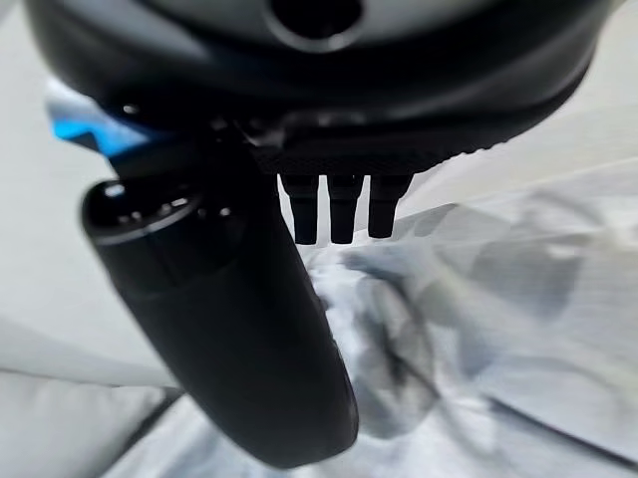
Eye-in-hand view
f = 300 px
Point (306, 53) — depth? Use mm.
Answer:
48
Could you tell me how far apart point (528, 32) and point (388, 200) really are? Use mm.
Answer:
91
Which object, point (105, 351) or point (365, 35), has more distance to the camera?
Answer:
point (105, 351)
